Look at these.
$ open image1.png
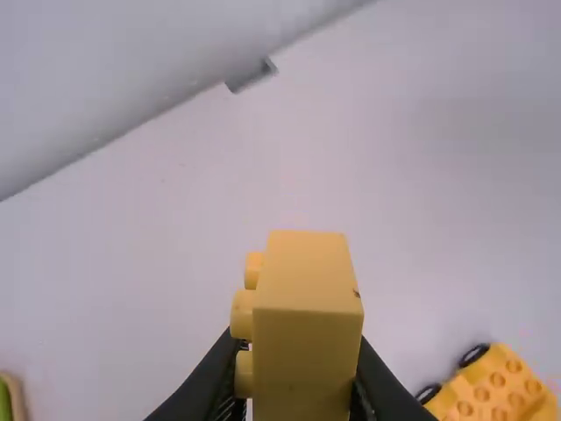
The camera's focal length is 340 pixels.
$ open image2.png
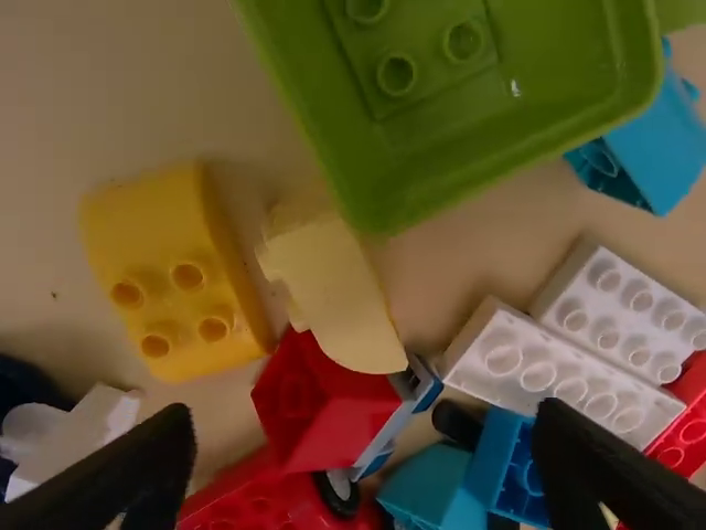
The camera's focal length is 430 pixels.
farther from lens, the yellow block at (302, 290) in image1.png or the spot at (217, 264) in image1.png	spot at (217, 264) in image1.png
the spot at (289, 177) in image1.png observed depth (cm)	37.6
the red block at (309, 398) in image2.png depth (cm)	13.6
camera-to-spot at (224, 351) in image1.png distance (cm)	7.3
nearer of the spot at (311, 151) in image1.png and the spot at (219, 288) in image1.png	spot at (219, 288) in image1.png
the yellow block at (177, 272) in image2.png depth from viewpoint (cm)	11.9
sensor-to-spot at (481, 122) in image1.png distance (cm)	37.3
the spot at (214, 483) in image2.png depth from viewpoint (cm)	16.6
